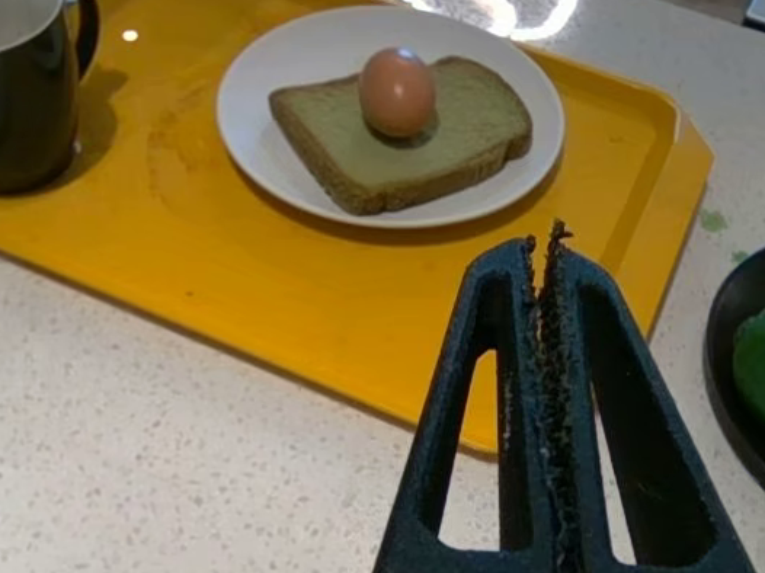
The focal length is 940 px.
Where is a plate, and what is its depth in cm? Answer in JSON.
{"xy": [320, 48], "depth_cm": 58.5}
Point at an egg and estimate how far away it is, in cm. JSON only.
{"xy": [399, 77], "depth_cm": 51.0}
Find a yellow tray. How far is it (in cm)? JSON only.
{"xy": [320, 295], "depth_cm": 47.9}
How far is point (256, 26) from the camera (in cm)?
61.9
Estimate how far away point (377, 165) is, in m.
0.508
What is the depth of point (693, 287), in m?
0.511
